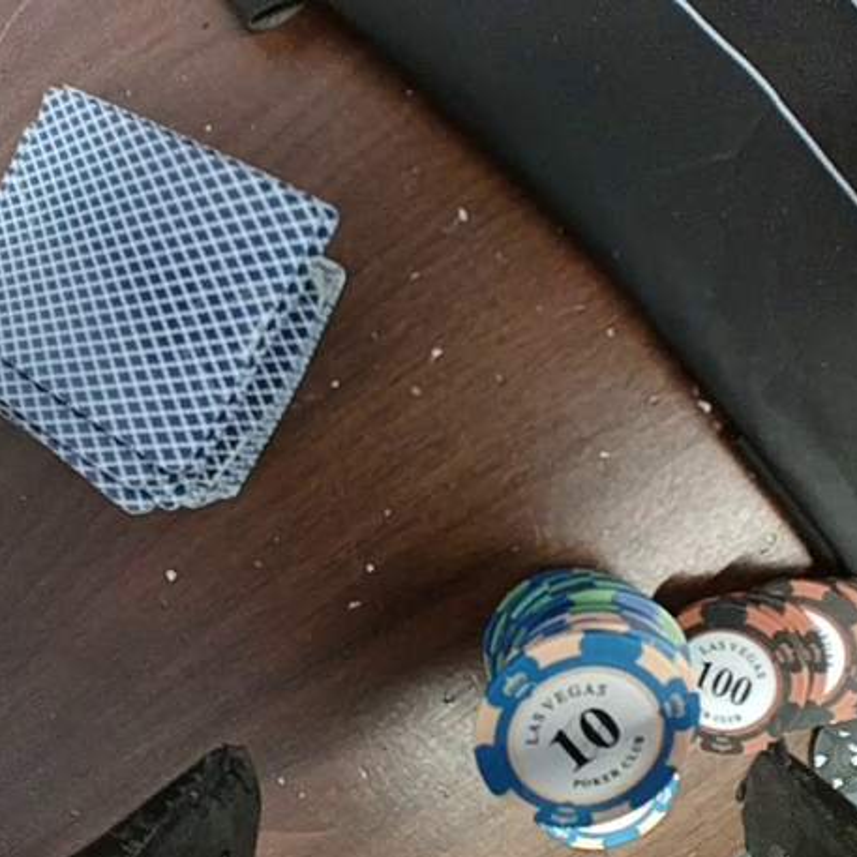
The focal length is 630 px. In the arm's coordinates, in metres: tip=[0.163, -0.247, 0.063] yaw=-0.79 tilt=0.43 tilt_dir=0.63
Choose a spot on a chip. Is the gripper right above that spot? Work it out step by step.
Chip: at (616, 839)
Where the gripper would land: (497, 766)
Gap right in the picture: about 0.035 m
Gap up in the picture: about -0.050 m
Picture right, in the arm's axes = (cos(yaw), sin(yaw)) = (cos(-0.79), sin(-0.79)) = (0.704, -0.710)
Picture up, in the arm's axes = (-sin(yaw), cos(yaw)) = (0.710, 0.704)
Move = gap right * picture right + gap up * picture up = 0.035 * (0.704, -0.710) + (-0.050) * (0.710, 0.704) = (-0.011, -0.060) m
Target = tip + move = (0.163, -0.247) + (-0.011, -0.060) = (0.152, -0.307) m
Distance to move = sqrt((-0.011)^2 + (-0.060)^2) = 0.061 m
Lined up (within 0.02 m)? 0.061 >= 0.02, so no
